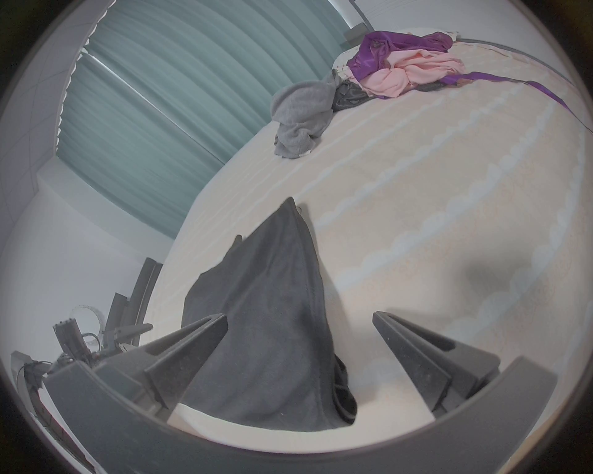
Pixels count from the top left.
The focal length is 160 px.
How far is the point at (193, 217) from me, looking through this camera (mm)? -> around 852 millimeters
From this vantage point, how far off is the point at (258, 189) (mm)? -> around 358 millimeters
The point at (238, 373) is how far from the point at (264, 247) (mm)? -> around 145 millimeters
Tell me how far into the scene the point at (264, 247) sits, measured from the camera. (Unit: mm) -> around 197 millimeters
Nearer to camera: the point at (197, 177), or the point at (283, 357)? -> the point at (283, 357)
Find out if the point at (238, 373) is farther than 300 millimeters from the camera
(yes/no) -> no
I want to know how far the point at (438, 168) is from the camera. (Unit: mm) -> around 117 millimeters
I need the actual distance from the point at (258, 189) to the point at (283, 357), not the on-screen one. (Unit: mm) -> around 331 millimeters
